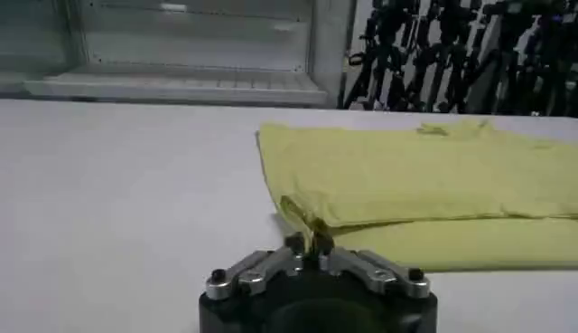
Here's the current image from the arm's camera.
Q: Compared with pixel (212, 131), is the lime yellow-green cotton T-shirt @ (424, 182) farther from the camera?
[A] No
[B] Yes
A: A
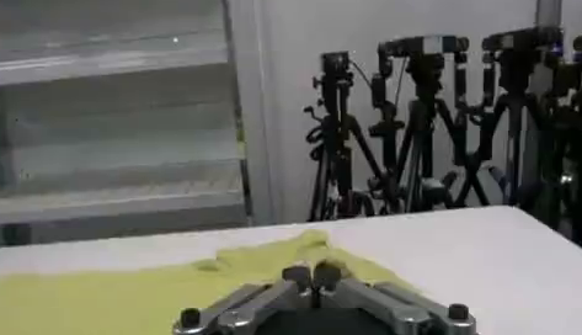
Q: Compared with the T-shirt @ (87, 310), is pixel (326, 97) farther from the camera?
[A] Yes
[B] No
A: A
